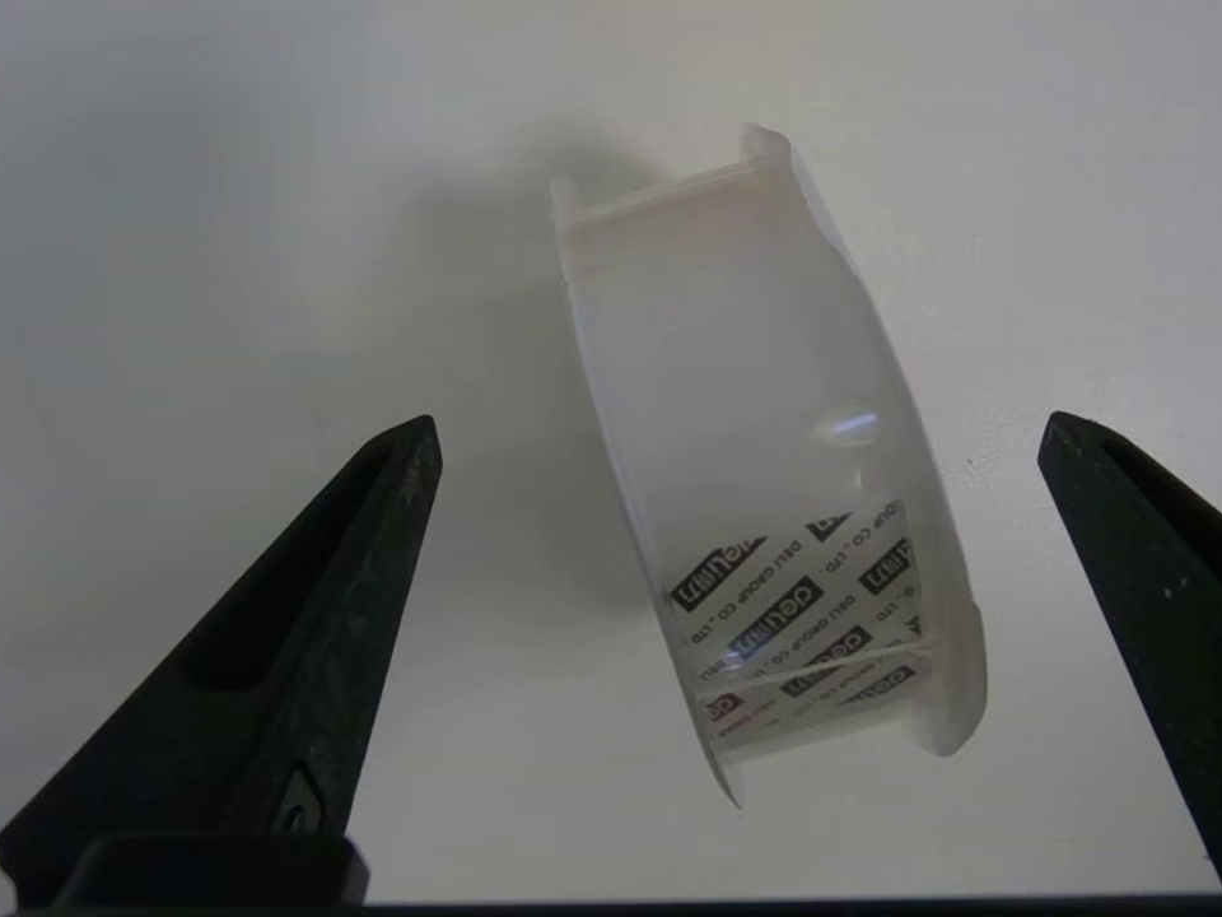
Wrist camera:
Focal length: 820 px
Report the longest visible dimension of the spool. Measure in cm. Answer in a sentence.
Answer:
Taking its longest dimension, the spool measures about 8.0 cm.
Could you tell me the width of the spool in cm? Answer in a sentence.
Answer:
The physical width of the spool comes out to 3.8 cm.
